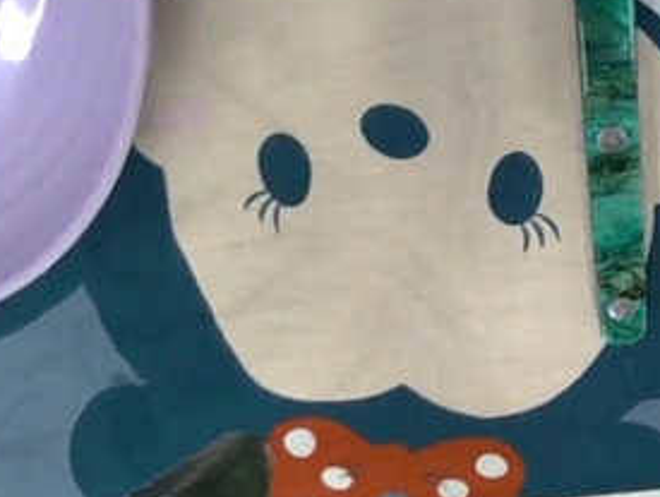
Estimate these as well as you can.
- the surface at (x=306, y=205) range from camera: 23.5 centimetres
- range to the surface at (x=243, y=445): 14.2 centimetres
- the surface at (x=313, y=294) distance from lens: 24.7 centimetres
